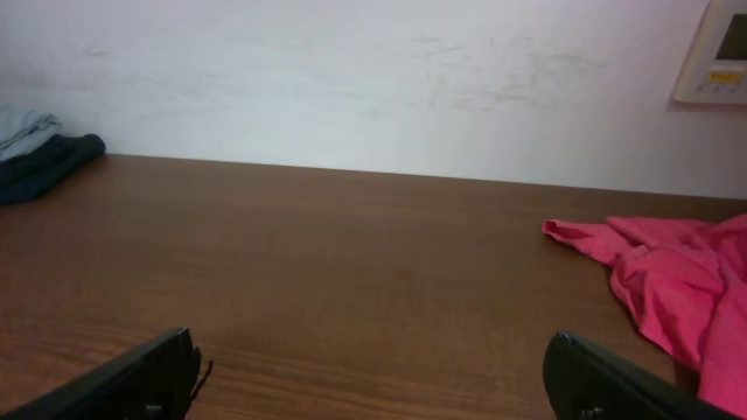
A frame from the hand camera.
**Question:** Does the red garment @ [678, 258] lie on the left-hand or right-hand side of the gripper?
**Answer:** Right

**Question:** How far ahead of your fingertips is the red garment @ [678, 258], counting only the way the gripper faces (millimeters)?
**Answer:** 251 millimeters

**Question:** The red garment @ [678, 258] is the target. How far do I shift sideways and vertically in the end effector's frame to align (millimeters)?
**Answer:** 306 millimeters right, 130 millimeters down

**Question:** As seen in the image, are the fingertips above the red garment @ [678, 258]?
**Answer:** No

